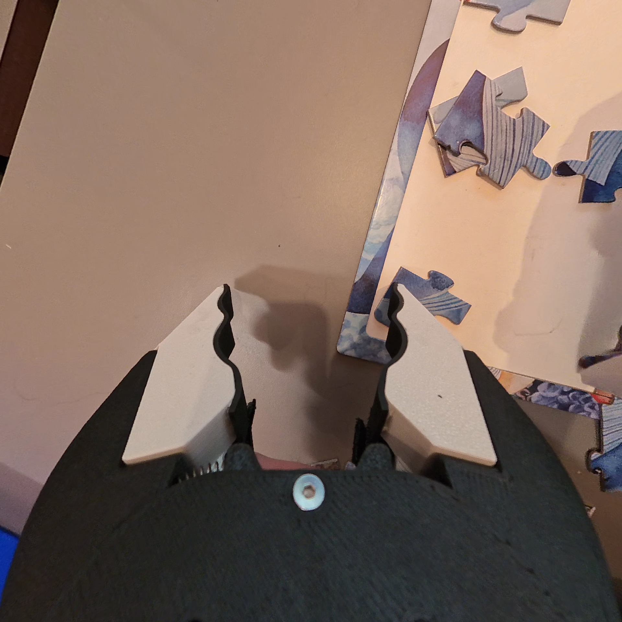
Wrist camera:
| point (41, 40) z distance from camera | 14.1 cm. |
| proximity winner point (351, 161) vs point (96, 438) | Point (96, 438). |
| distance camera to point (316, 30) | 13.2 cm. |
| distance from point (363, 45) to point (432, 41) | 3.4 cm. |
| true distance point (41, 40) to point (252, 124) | 12.3 cm. |
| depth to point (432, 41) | 13.0 cm. |
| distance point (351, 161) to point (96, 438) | 15.5 cm. |
